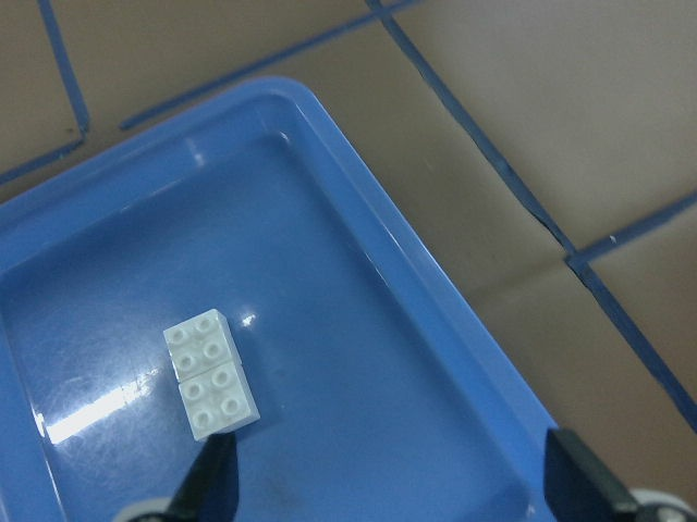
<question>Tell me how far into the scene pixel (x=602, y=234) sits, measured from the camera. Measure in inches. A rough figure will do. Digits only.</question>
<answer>12</answer>
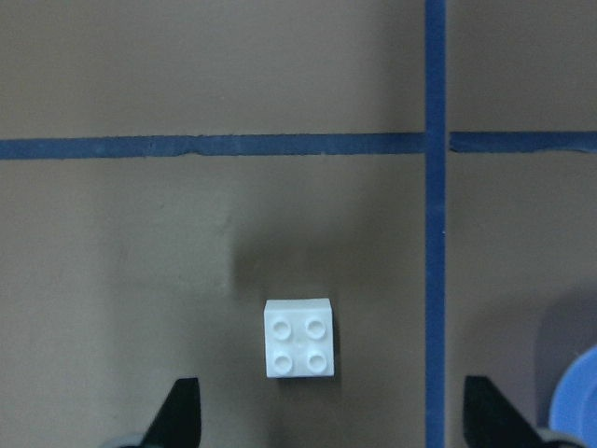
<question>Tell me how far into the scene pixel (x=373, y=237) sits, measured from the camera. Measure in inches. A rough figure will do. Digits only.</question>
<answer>8</answer>
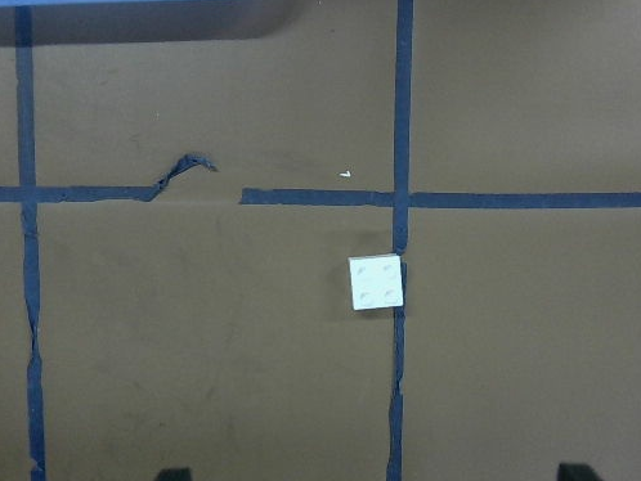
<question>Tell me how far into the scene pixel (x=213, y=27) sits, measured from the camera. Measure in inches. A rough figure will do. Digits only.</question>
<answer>15</answer>
